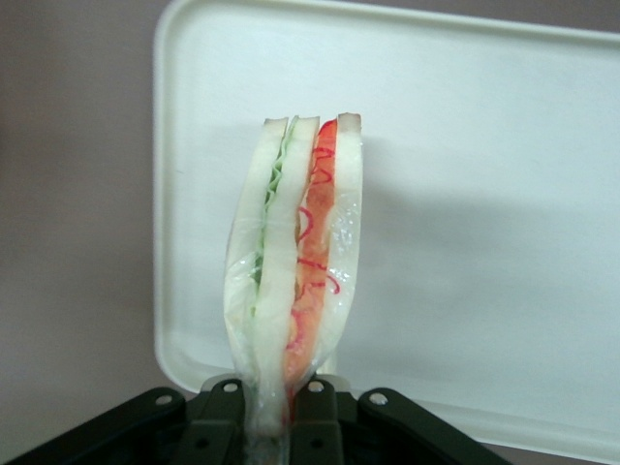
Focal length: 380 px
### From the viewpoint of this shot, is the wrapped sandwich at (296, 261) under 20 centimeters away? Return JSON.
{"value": true}

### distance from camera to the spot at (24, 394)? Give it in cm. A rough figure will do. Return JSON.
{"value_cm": 31}

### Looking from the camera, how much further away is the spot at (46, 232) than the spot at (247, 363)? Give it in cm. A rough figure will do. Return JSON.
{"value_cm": 15}

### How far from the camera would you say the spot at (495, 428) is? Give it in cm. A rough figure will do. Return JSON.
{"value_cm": 28}

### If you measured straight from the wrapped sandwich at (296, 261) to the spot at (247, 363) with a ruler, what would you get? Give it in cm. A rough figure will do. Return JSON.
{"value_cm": 4}

